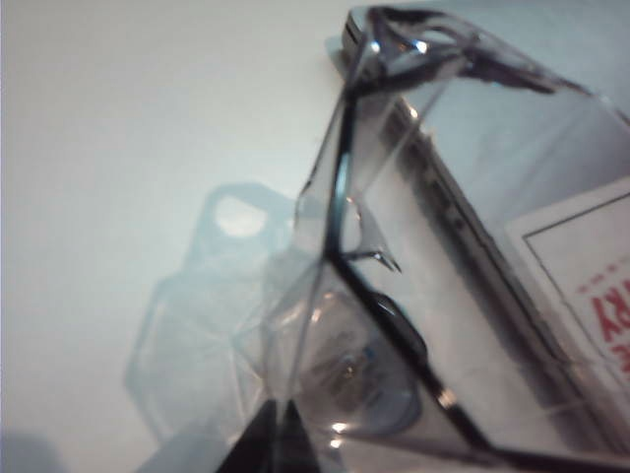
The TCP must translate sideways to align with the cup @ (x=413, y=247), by 4.7 cm right.
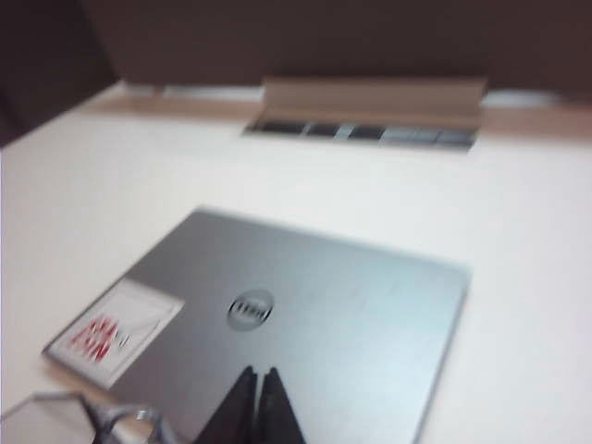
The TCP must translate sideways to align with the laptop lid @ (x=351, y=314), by 4.7 cm right.
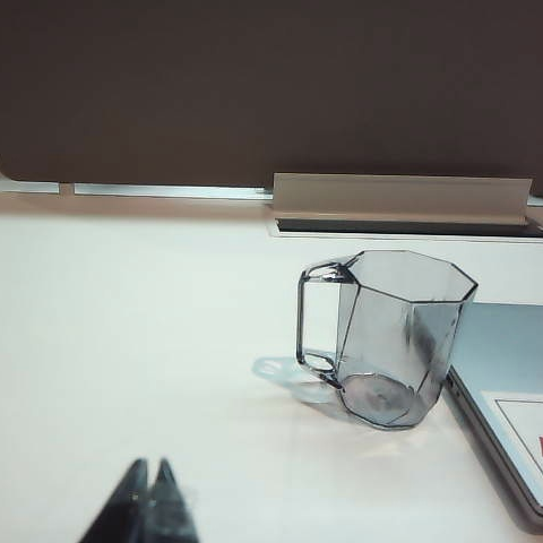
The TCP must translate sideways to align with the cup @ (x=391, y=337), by 12.4 cm right.
